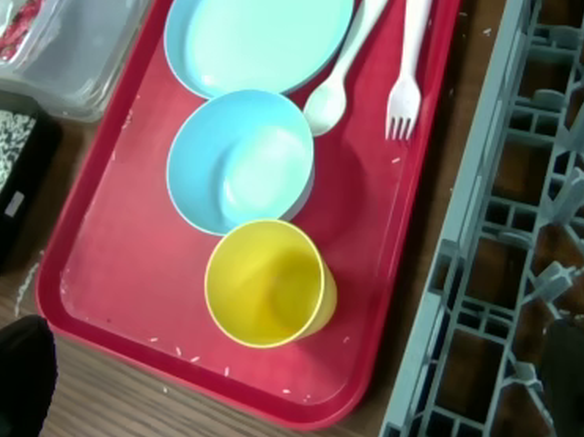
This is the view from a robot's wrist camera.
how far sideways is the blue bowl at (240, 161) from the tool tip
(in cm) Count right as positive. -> -5.1
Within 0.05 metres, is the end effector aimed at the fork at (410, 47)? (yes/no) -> no
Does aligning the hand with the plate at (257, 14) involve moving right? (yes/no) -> no
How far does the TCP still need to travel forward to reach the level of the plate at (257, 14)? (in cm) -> 42.8
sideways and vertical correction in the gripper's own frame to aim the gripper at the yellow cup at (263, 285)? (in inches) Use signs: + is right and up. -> -1.0, -6.3
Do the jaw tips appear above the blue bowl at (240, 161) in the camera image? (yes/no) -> no
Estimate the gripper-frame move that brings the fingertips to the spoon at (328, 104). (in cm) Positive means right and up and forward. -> 2.3, -6.5, 33.0
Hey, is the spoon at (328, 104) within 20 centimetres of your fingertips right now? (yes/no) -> no
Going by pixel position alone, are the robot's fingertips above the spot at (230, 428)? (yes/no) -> yes
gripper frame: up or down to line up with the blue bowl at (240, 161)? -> down
